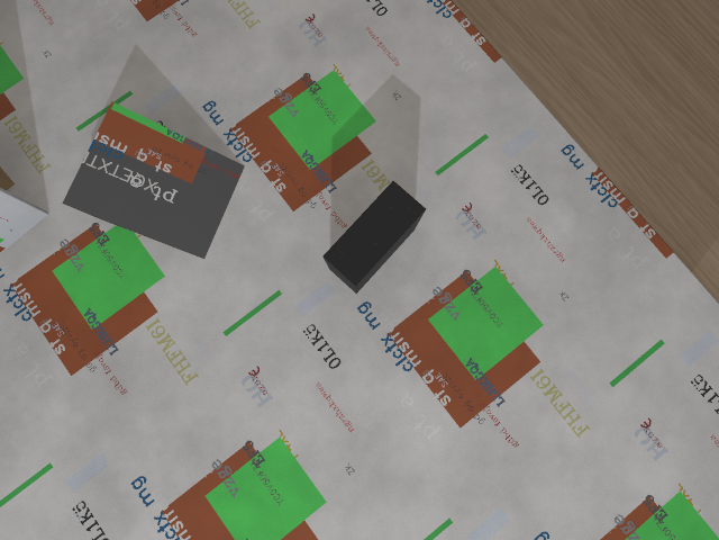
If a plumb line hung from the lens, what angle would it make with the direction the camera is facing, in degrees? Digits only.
8

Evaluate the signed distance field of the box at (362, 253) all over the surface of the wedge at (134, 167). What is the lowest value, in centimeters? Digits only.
9

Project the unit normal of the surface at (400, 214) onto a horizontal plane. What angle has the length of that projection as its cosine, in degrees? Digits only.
90

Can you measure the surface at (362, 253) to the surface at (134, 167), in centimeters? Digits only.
17

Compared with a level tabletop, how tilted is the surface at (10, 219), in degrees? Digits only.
77

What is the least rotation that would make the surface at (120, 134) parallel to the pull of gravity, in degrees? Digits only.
67

